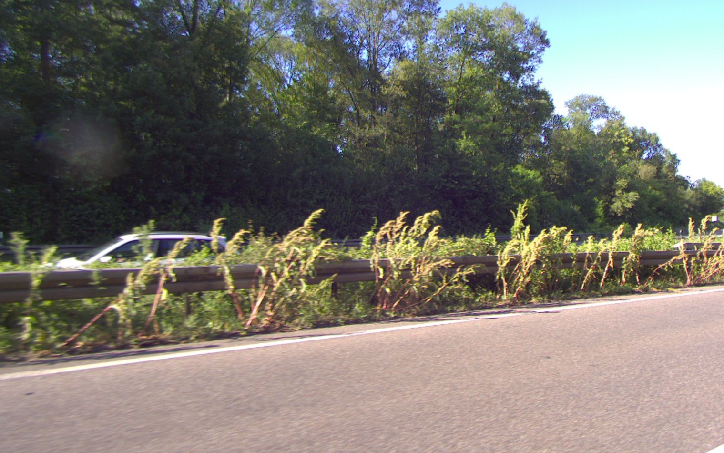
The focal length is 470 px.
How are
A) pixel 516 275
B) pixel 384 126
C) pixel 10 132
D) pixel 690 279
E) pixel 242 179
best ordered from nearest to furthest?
pixel 516 275 < pixel 690 279 < pixel 10 132 < pixel 242 179 < pixel 384 126

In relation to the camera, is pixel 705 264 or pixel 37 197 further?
pixel 37 197

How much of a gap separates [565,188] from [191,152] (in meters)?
61.1

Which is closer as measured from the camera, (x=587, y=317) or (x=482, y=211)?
(x=587, y=317)

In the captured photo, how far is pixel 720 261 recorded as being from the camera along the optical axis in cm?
1129

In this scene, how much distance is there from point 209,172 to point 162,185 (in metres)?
4.42

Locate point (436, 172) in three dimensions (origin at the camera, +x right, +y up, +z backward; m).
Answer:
(5.71, 3.90, -35.06)

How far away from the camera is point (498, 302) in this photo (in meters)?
6.97

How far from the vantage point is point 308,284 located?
741 centimetres

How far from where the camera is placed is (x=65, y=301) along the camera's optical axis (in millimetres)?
5629

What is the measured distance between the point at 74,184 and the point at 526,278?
2210 cm

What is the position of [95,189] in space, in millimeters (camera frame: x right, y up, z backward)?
(-12658, 1713, -23457)

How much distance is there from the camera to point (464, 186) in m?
38.6

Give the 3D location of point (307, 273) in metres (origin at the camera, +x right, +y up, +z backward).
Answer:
(-0.73, -0.61, -6.52)

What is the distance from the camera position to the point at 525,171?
4258 centimetres

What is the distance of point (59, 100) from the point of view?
2365cm

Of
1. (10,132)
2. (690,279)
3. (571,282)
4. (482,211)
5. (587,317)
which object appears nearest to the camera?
(587,317)

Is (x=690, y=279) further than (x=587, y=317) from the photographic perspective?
Yes

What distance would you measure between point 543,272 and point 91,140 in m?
21.7

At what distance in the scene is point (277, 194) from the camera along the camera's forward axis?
28.9 metres

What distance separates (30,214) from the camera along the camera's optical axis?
21.8 m

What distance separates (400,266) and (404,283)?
665 mm

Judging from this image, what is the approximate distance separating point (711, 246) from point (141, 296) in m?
11.6
